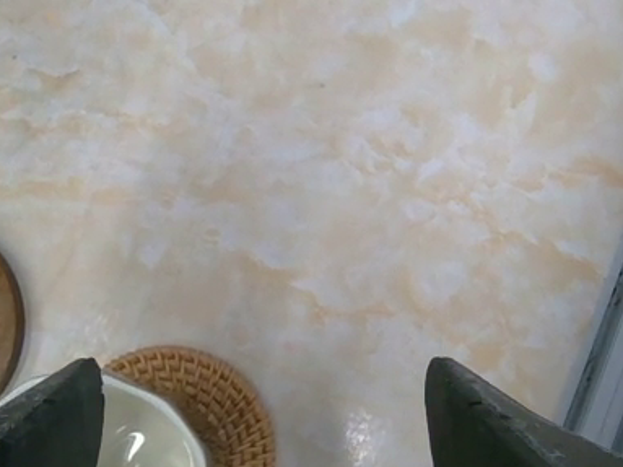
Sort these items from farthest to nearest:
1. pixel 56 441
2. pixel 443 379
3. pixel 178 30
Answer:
1. pixel 178 30
2. pixel 443 379
3. pixel 56 441

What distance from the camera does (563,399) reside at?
1.094 ft

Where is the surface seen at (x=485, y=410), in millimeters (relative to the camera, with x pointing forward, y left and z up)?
(113, -28, -29)

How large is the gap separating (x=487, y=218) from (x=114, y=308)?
0.19 m

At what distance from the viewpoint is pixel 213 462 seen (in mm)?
312

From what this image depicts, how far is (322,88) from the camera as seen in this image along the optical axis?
0.36 meters

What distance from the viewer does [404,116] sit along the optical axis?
359 mm

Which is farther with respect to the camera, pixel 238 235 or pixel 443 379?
pixel 238 235

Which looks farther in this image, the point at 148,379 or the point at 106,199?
the point at 106,199

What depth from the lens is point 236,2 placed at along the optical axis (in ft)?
1.21

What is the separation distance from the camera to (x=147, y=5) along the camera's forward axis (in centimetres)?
36.6

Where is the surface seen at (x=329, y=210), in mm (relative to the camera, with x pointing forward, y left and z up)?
(347, -8, 11)

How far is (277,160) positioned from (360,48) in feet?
0.24

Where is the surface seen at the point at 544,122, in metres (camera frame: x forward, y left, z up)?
(0.362, -0.116, 0.055)

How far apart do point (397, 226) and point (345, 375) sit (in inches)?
3.00

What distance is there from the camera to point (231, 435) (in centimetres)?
31.7

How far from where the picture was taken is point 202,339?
1.083ft

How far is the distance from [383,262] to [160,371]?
11.8 centimetres

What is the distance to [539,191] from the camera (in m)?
0.35

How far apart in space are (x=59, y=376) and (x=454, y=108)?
0.904ft

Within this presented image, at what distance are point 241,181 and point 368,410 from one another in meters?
0.13

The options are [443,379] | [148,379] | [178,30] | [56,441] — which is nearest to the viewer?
[56,441]

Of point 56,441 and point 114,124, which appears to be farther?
point 114,124
